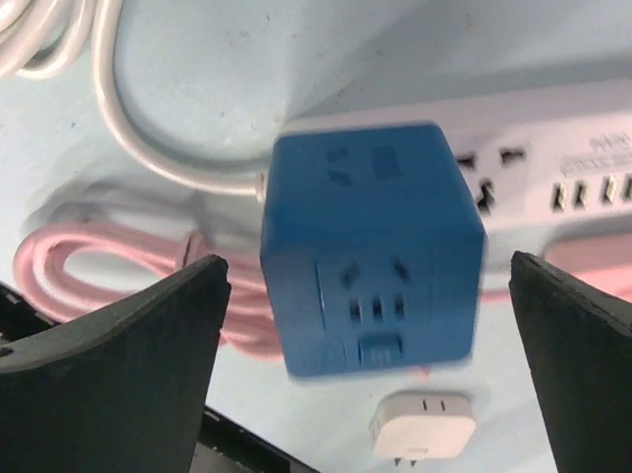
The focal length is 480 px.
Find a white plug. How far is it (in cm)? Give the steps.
Position in the image: (423, 425)
Edge pixels: (370, 428), (474, 428)
Apparent size = 474 − 370 = 104 px
Actual size ≈ 7.1 cm
Depth = focal length × actual size ÷ apparent size = 480 × 7.1 ÷ 104 = 32.8 cm
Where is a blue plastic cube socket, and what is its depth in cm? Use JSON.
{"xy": [374, 232], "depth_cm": 12.4}
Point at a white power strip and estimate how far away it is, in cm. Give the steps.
Position in the image: (562, 149)
Edge pixels: (477, 97), (493, 229)
Apparent size = √((493 − 477)² + (229 − 97)²) = 133 px
Actual size ≈ 5.6 cm
Depth = focal length × actual size ÷ apparent size = 480 × 5.6 ÷ 133 = 20.2 cm
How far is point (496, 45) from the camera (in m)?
0.19
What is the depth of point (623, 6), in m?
0.19
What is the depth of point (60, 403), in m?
0.07
